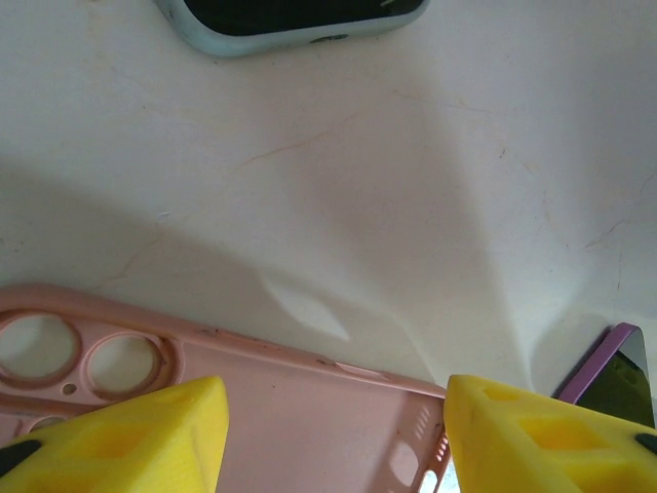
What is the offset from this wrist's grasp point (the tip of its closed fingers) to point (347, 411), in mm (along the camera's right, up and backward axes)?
(4, -16, -31)

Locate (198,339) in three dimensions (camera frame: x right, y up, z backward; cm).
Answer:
(-3.1, -2.2, -9.7)

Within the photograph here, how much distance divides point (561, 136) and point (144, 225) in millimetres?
165

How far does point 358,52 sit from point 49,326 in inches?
4.06

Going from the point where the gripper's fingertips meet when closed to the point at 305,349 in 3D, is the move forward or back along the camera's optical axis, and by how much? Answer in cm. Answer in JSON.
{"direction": "forward", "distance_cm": 2.7}

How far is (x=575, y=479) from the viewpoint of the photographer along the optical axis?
0.188ft

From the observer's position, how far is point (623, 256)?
0.696ft

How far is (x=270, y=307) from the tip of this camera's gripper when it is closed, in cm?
3.1

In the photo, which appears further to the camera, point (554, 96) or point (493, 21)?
point (554, 96)

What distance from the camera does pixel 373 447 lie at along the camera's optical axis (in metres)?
0.133

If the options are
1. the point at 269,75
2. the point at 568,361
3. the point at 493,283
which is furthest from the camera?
the point at 568,361

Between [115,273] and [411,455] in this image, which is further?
[411,455]

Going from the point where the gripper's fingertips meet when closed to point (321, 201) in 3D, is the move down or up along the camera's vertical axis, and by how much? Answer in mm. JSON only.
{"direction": "up", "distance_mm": 47}

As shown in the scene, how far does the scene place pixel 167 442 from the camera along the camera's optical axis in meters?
0.064

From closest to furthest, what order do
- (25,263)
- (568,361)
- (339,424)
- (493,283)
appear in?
(25,263)
(339,424)
(493,283)
(568,361)

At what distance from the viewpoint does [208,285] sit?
0.336 ft

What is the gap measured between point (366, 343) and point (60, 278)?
3.43 inches

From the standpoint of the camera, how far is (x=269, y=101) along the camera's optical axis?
10.4 centimetres

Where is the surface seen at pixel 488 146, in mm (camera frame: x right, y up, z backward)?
(58, 36, -147)

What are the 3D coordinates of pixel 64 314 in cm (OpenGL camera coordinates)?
(-5.6, -1.4, -8.4)

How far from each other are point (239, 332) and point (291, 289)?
1.8 cm

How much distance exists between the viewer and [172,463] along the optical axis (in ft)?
0.211

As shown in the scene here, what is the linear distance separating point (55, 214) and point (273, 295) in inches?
2.15

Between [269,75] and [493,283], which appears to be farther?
[493,283]

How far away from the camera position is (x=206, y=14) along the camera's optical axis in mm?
84

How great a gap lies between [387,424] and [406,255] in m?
0.057

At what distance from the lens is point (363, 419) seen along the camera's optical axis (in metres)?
0.129
